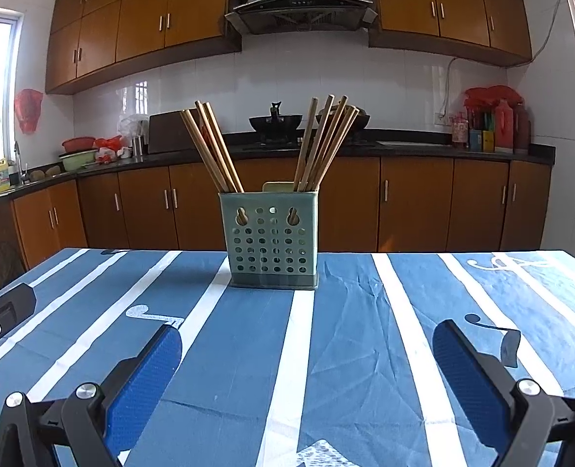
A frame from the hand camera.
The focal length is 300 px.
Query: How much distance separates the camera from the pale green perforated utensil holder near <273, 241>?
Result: 411 mm
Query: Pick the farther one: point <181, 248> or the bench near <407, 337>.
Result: point <181, 248>
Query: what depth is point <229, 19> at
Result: 1464 mm
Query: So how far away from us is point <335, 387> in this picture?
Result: 248 mm
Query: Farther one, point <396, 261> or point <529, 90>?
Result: point <529, 90>
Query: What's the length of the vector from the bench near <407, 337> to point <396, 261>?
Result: 215 mm
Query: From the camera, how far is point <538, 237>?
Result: 1454 mm
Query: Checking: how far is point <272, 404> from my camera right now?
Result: 233 mm
